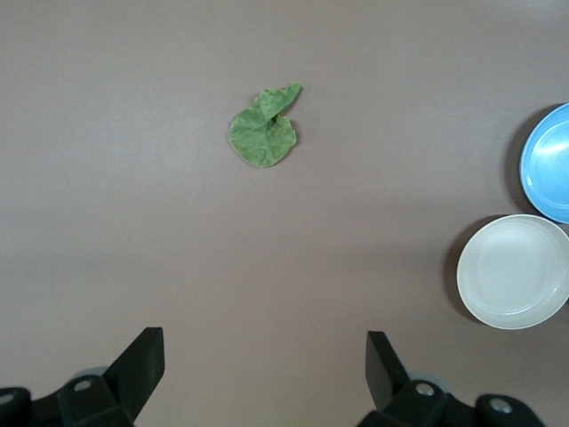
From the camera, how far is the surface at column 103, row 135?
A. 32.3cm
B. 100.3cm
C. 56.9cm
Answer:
C. 56.9cm
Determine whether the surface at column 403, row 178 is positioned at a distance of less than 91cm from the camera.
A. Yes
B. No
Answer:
A. Yes
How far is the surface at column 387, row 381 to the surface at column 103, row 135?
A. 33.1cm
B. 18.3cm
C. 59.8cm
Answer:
C. 59.8cm
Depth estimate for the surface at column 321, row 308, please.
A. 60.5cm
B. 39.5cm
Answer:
A. 60.5cm
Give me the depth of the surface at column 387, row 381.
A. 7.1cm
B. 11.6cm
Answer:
B. 11.6cm
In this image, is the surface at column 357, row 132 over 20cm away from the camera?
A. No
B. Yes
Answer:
B. Yes
